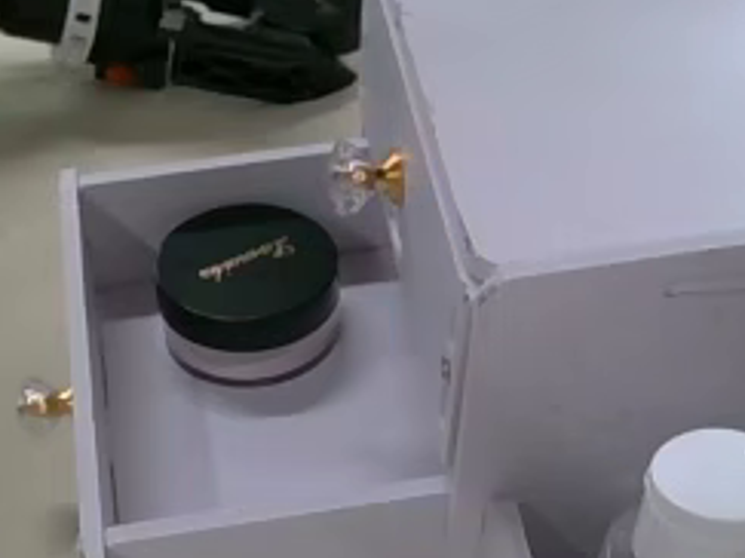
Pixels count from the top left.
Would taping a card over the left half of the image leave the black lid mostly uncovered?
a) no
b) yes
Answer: a) no
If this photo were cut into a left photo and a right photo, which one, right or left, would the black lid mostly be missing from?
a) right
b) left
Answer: a) right
